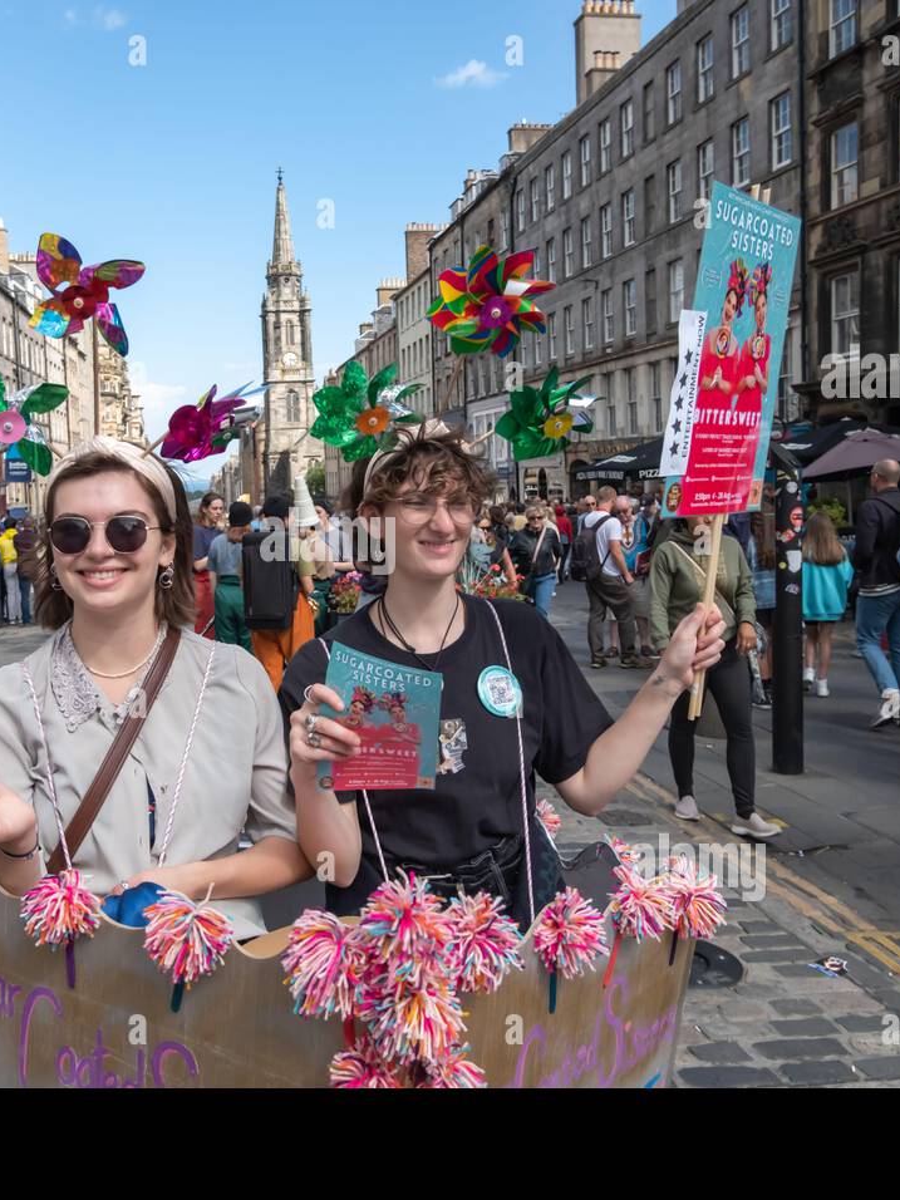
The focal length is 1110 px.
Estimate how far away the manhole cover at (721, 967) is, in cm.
453.1
